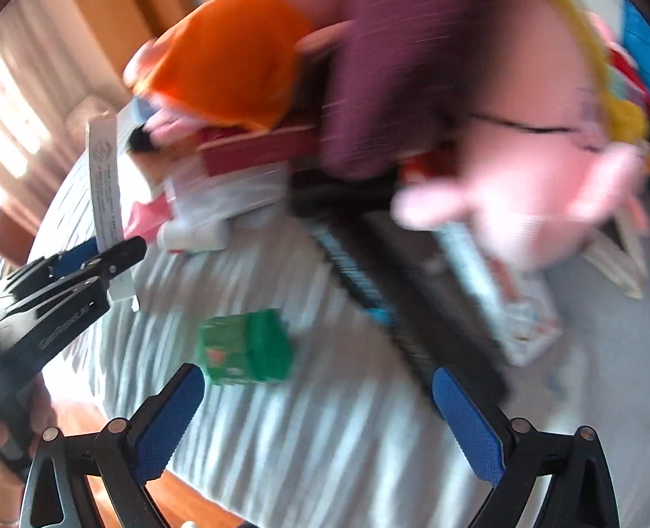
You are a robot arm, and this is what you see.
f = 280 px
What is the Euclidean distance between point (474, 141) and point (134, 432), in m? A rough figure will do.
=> 0.14 metres
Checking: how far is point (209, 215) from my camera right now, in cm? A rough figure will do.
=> 19 centimetres
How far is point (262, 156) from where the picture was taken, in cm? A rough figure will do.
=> 18 centimetres
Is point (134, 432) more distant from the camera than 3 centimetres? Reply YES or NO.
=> YES
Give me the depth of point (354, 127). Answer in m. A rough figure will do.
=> 0.08 metres
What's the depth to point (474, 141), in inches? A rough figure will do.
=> 3 inches
